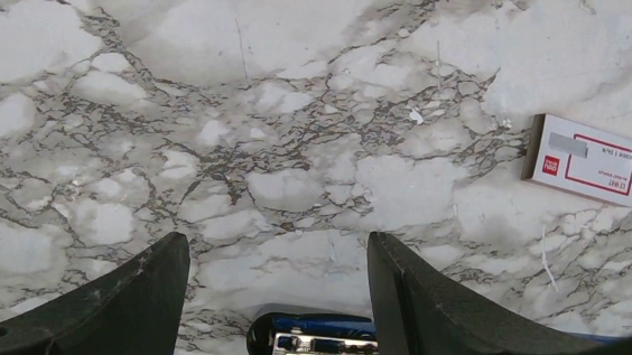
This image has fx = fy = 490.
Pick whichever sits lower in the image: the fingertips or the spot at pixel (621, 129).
In the image, the fingertips appear lower than the spot at pixel (621, 129).
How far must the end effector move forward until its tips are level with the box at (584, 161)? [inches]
Roughly 4.1 inches ahead of the tips.
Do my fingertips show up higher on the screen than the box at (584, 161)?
No.
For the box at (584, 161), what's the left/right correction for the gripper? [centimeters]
Approximately 16.9 centimeters to the right.
